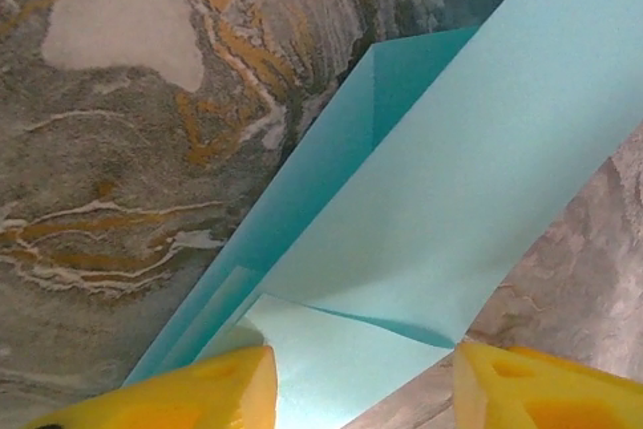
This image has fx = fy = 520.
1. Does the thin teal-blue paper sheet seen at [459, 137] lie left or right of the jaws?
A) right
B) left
A
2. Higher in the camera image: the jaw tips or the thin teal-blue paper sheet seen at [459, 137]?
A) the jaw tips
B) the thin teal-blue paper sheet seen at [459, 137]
B
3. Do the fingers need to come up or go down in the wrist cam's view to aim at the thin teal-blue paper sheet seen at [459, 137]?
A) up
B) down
A
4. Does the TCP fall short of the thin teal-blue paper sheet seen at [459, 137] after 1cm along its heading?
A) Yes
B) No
A
